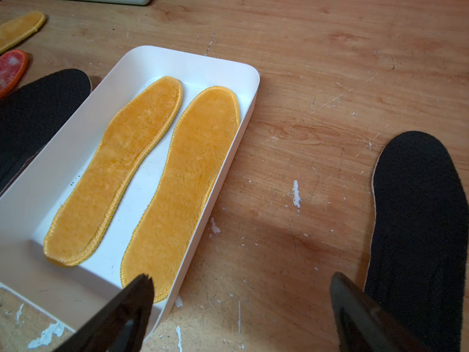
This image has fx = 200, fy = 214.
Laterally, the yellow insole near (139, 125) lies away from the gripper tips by 13 cm to the left.
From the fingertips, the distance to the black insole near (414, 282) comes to 16 cm.
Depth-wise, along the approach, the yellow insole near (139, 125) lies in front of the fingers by 18 cm.
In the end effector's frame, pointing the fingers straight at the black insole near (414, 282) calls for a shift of 14 cm to the right and 6 cm down.
